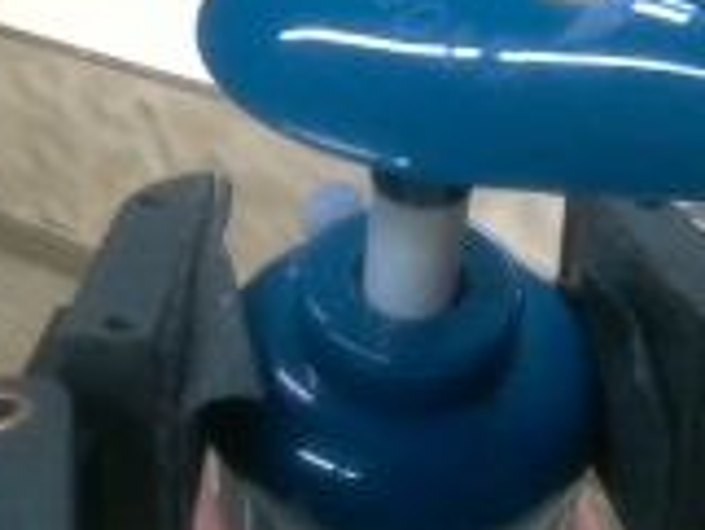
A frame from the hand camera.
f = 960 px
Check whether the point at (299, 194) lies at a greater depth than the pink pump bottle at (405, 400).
Yes.
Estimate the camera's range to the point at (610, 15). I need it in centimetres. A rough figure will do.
6 cm.
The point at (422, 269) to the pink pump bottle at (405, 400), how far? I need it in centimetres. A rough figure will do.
1 cm.
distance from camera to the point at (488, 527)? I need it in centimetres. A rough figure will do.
8 cm.
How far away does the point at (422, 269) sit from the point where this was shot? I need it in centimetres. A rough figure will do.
7 cm.
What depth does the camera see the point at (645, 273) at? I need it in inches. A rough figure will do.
3 in.
